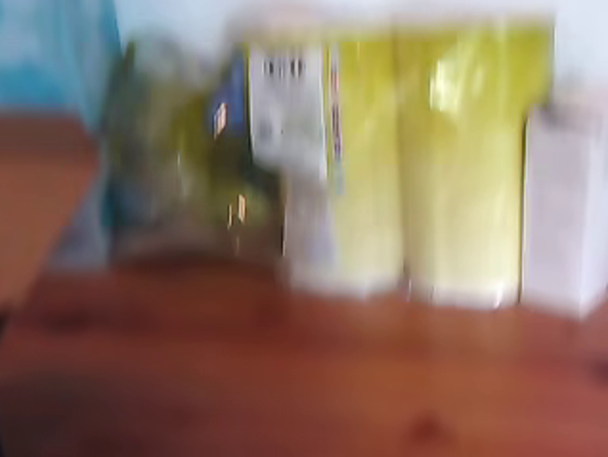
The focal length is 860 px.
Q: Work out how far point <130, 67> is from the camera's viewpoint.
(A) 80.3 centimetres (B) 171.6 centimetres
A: (A)
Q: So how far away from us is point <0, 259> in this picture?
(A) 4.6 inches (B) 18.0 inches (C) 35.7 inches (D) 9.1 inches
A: (B)
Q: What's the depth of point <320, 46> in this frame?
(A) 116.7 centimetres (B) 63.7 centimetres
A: (B)
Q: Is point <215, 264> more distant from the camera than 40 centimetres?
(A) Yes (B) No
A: (A)
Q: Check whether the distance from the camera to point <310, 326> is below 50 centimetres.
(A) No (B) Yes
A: (A)
